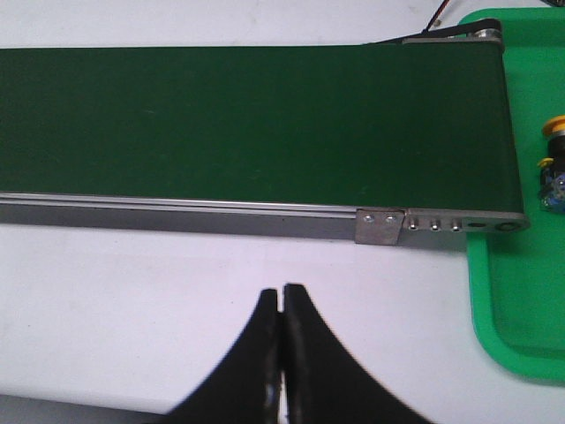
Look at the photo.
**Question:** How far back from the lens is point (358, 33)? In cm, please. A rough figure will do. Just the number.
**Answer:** 46

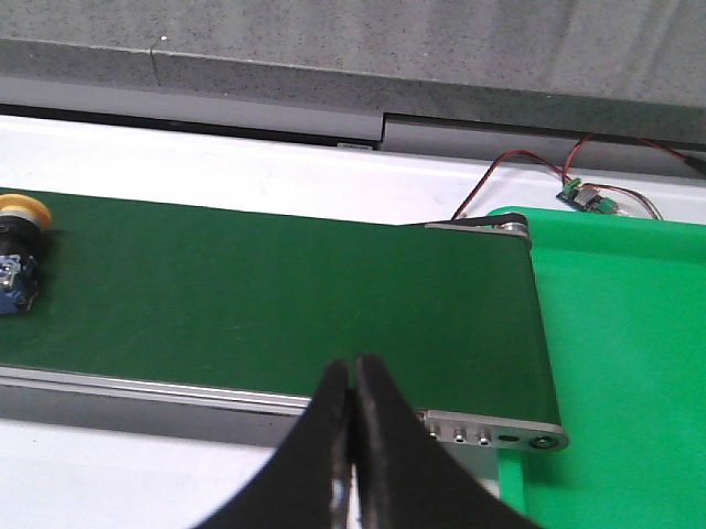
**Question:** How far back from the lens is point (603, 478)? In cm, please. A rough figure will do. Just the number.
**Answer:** 35

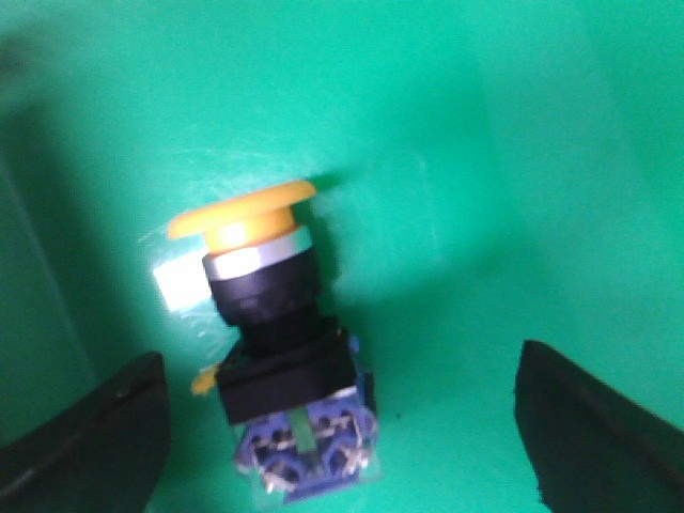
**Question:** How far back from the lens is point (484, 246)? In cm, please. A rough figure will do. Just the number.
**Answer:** 16

